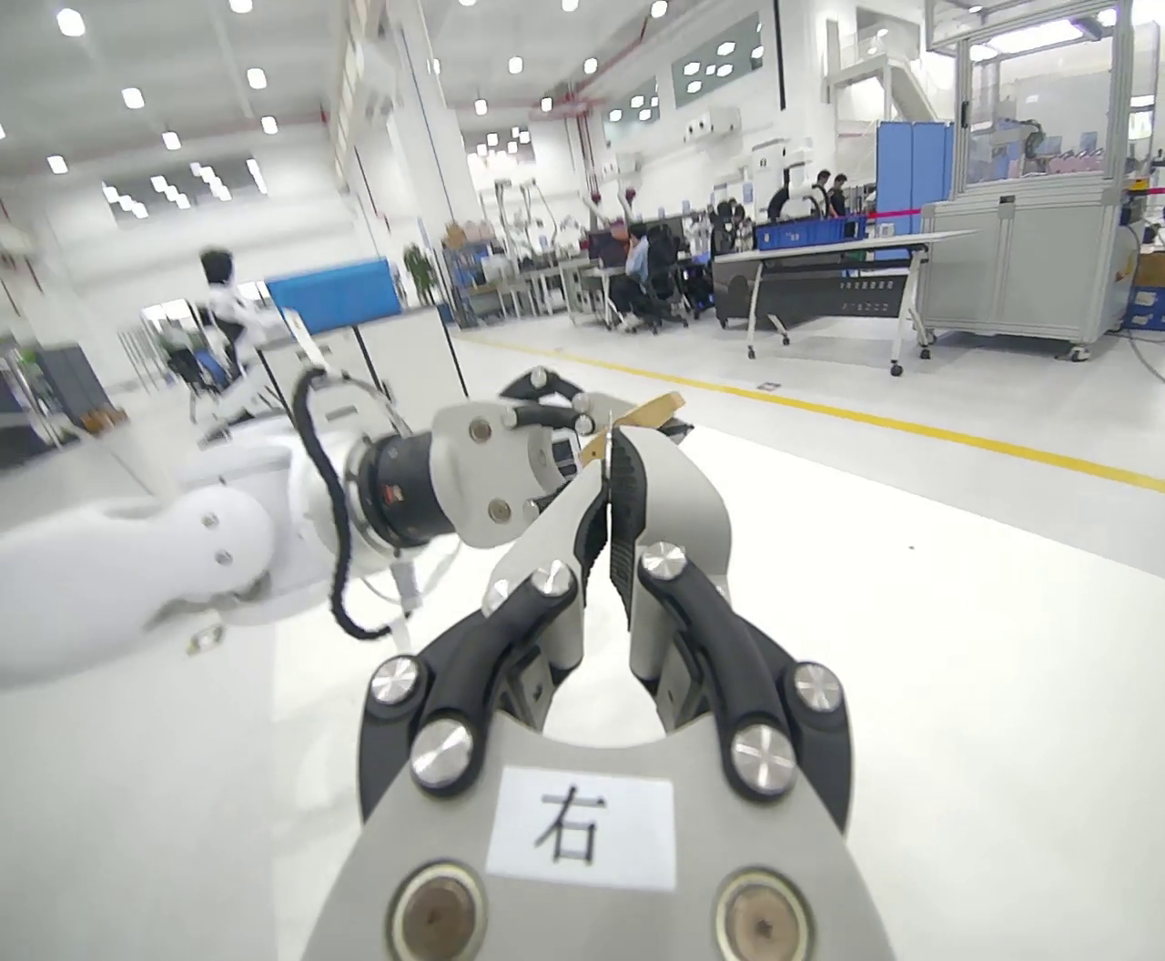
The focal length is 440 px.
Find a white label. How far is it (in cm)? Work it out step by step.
Pixel: (560, 825)
Edge pixels: (494, 820), (675, 836)
Span in the image = sqrt((675 - 494)^2 + (836 - 820)^2) = 182 px
Actual span: about 2.2 cm
Depth = focal length * actual span / span in the image = 440 * 2.2 / 182 = 5.3 cm
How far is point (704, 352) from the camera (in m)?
3.530
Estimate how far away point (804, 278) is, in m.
2.743
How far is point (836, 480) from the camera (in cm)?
45.9
